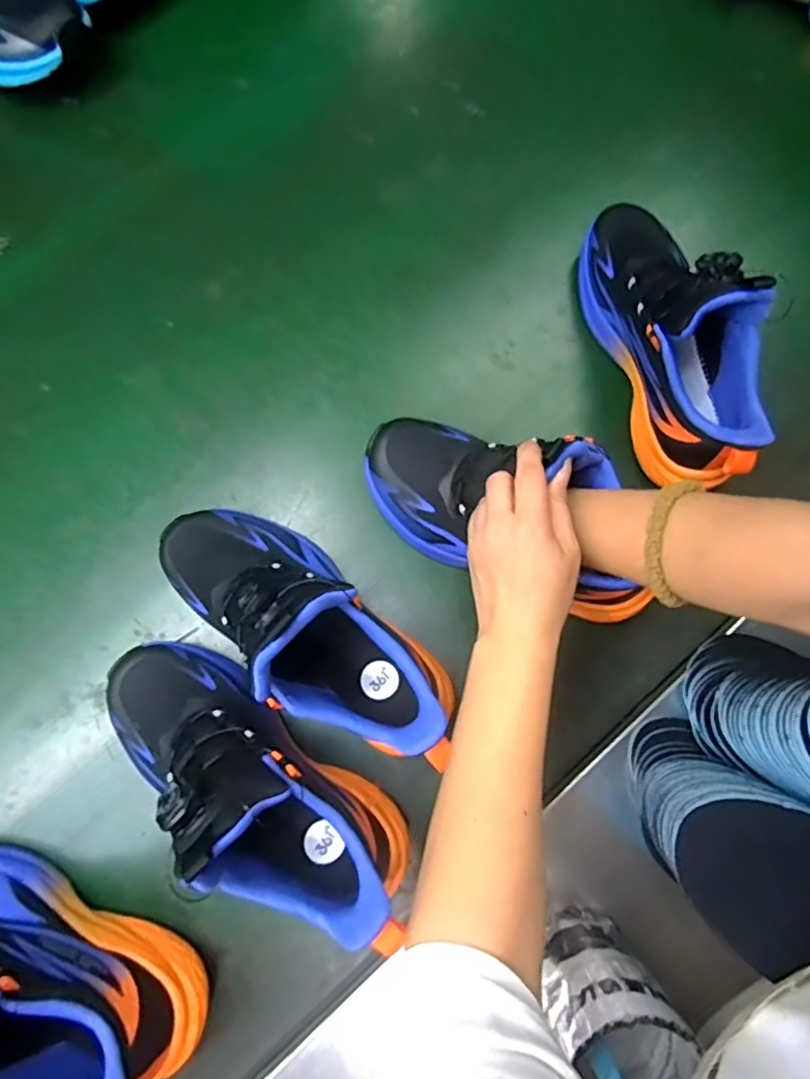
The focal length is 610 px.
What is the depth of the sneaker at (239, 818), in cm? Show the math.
Edge pixels: (107, 680), (403, 941)
Actual span parallel to the image plane ≈ 24.7 cm
Span in pixels = sqrt((403 - 107)^2 + (941 - 680)^2) = 395 px
Depth = focal length * actual span / span in pixels = 610 * 24.7 / 395 = 38.1 cm
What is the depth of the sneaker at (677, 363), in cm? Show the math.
Edge pixels: (654, 216), (654, 485)
Actual span parallel to the image plane ≈ 19.9 cm
Span in pixels = 485 - 216 = 269 px
Depth = focal length * actual span / span in pixels = 610 * 19.9 / 269 = 45.1 cm
